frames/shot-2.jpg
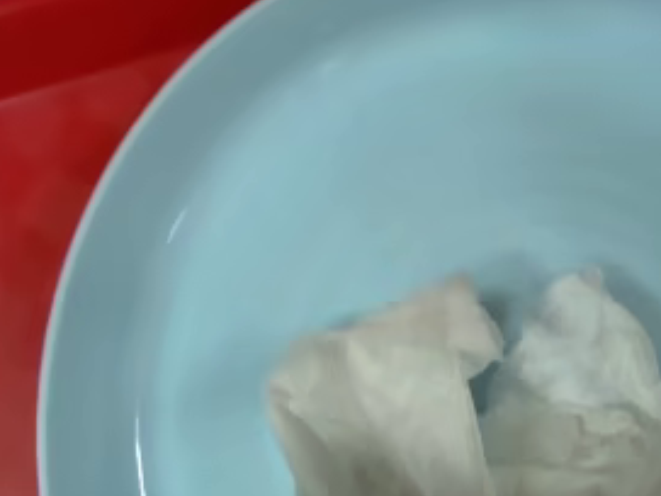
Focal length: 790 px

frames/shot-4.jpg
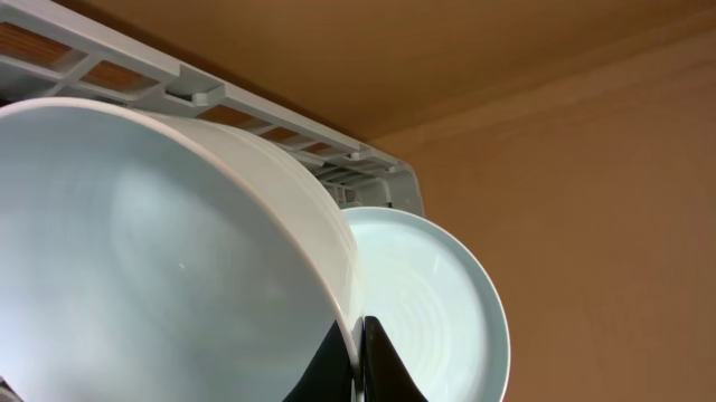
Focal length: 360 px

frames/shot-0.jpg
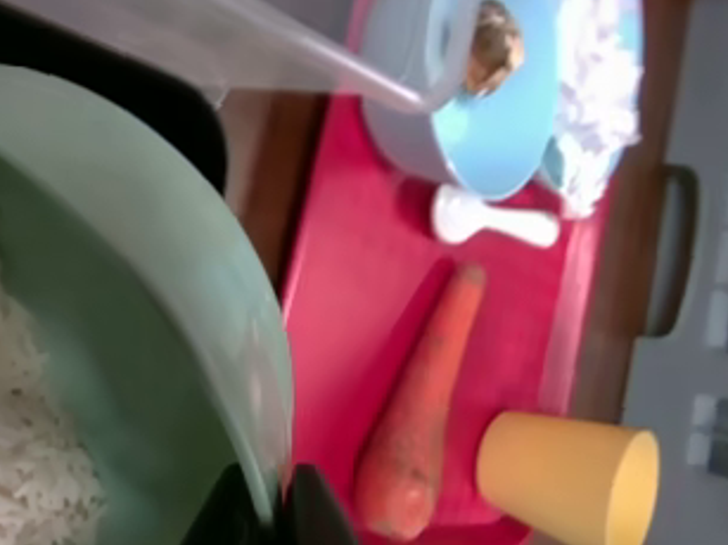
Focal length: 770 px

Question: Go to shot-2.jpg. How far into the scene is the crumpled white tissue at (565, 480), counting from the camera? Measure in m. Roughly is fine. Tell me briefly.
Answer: Maybe 0.12m.

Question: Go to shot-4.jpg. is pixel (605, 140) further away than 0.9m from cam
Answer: No.

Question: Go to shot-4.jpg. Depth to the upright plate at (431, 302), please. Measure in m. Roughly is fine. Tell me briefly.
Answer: Estimated at 0.26m.

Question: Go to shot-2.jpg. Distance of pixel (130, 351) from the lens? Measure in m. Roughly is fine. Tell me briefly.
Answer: Maybe 0.14m.

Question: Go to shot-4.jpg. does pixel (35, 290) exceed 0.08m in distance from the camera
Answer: Yes.

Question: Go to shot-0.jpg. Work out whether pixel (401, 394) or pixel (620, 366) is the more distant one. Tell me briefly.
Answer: Farther: pixel (620, 366)

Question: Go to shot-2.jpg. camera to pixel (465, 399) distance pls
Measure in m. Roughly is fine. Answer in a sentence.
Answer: I'd say 0.13m.

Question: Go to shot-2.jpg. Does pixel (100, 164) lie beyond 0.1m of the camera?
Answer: Yes.

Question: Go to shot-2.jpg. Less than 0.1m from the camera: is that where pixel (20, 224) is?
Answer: No.

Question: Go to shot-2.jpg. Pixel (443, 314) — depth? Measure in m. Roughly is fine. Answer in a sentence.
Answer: The depth is 0.13m.

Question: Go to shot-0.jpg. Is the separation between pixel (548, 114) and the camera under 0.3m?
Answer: No.

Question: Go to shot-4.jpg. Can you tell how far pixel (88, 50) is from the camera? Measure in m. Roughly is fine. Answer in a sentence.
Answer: Pixel (88, 50) sits about 0.15m away.

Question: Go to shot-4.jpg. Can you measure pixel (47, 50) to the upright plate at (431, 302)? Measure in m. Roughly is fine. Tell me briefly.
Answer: 0.25m or so.

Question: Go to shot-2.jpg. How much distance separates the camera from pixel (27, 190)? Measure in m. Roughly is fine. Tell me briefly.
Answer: 0.16m.

